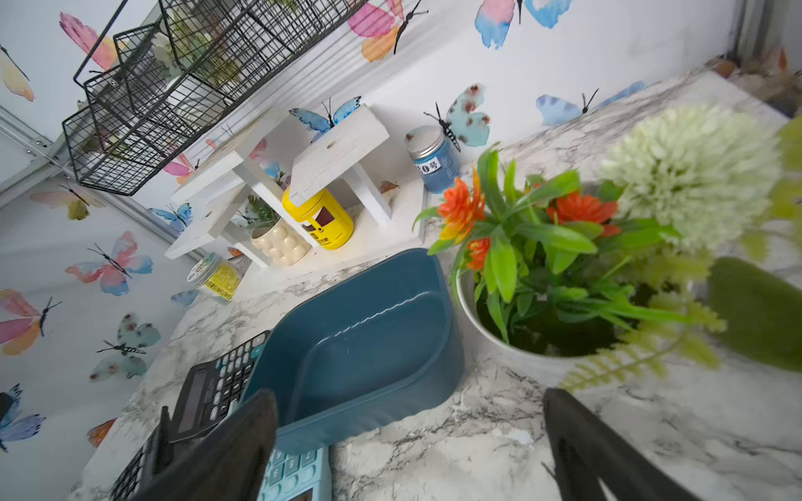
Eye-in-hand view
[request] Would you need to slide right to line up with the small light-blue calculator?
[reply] No.
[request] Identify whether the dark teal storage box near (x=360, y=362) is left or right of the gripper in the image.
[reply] Left.
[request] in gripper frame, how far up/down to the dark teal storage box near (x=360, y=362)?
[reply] Down 19.1 centimeters.
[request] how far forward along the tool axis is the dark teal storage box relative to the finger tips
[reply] 19.5 centimeters.
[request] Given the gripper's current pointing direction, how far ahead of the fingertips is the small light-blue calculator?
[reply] 9.1 centimeters.
